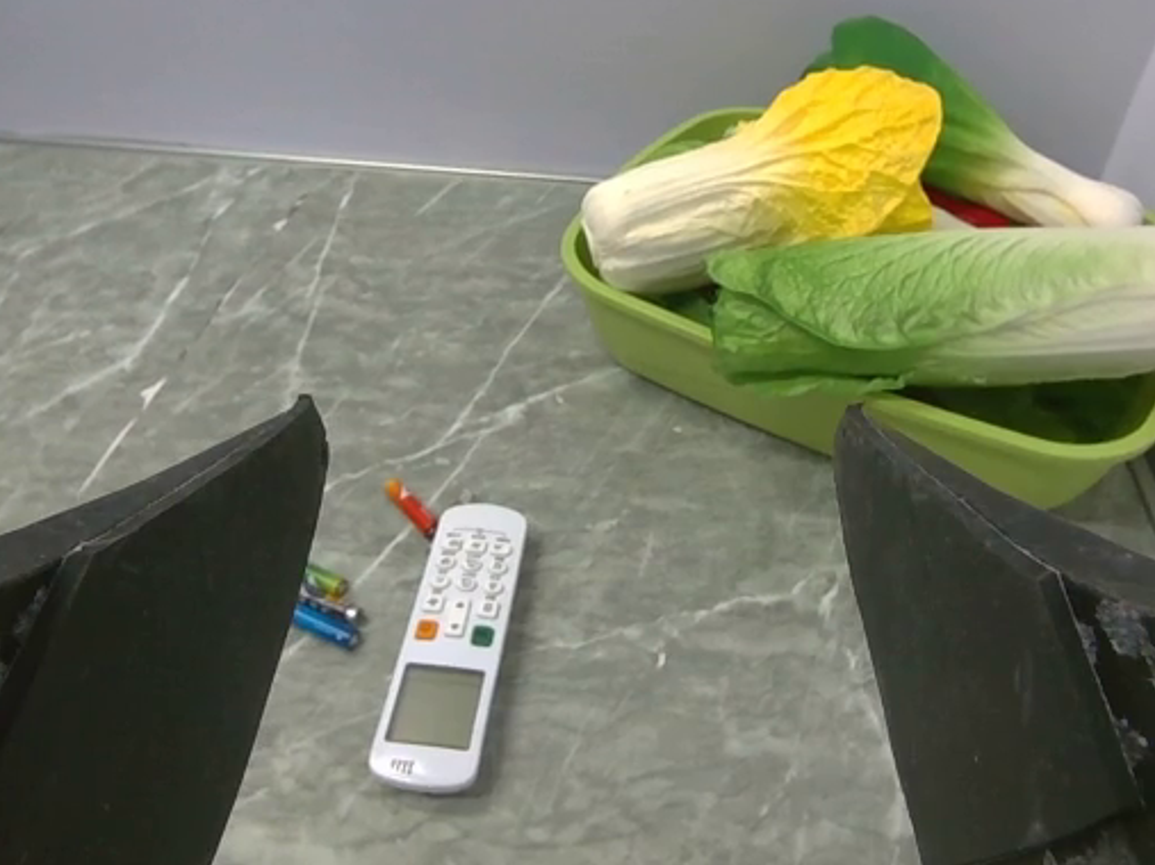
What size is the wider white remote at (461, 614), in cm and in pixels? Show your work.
Physical size ~ 14.3 cm
Edge pixels: (417, 791), (488, 507)
Size in pixels = sqrt((488 - 417)**2 + (791 - 507)**2) = 293 px
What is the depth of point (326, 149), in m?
0.818
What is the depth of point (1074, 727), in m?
0.071
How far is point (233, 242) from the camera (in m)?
0.701
